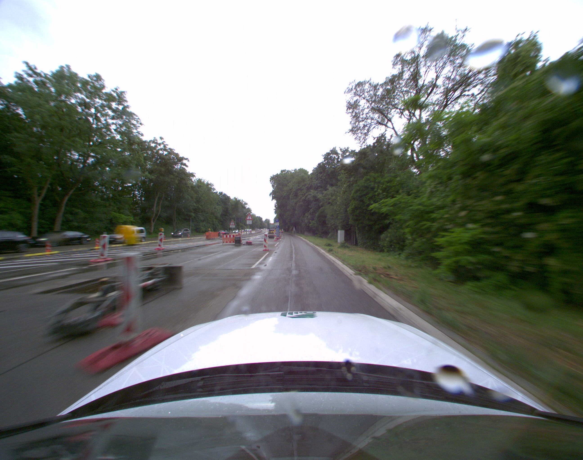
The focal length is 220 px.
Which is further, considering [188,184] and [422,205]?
[188,184]

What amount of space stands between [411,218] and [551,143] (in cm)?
387

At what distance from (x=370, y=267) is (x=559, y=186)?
4.55 metres

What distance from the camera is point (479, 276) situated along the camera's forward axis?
5505 mm

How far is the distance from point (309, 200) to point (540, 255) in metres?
45.5

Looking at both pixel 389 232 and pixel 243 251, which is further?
pixel 243 251

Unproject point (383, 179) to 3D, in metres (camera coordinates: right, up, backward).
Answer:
(5.51, 3.05, -13.62)

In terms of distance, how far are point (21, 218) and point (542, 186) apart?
33.0m

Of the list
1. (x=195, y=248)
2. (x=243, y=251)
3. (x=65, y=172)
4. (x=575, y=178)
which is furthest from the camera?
(x=65, y=172)

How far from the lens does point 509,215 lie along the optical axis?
462 centimetres

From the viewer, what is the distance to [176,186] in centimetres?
4355

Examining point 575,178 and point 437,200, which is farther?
point 437,200

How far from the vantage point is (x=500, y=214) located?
5.11 metres

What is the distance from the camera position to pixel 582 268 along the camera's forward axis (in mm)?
3413

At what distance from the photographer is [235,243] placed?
837 inches

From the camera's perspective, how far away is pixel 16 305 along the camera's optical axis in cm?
445

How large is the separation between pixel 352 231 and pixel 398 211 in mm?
13861

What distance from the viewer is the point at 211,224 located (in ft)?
235

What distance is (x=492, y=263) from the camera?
15.9 feet

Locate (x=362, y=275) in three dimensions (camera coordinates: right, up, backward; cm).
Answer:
(203, -139, -660)

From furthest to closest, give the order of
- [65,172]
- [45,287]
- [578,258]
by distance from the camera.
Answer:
[65,172], [45,287], [578,258]

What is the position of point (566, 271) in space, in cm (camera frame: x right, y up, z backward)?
(440, -69, -354)

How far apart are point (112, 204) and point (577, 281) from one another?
41634mm
